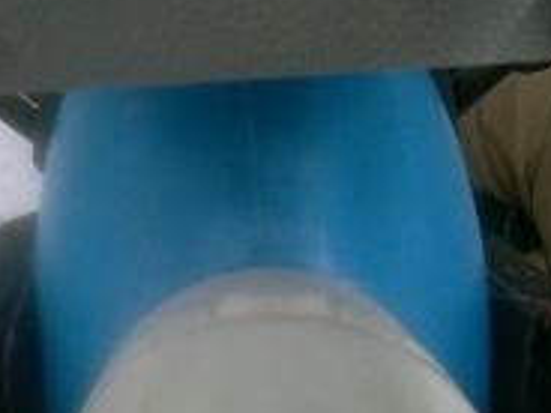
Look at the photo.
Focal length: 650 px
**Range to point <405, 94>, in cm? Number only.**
8.3

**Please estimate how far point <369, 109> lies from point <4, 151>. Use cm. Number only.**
28.5

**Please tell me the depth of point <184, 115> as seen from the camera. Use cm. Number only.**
7.4

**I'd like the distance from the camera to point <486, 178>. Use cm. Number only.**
52.7

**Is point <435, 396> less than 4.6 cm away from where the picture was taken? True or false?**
False.

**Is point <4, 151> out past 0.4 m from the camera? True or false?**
False.

